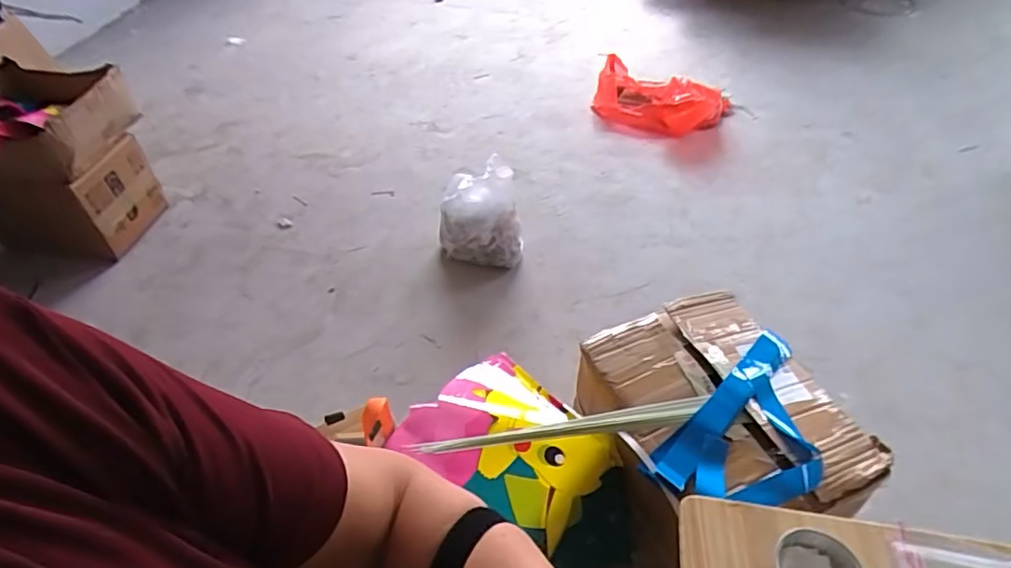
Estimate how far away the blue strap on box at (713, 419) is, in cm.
92.2
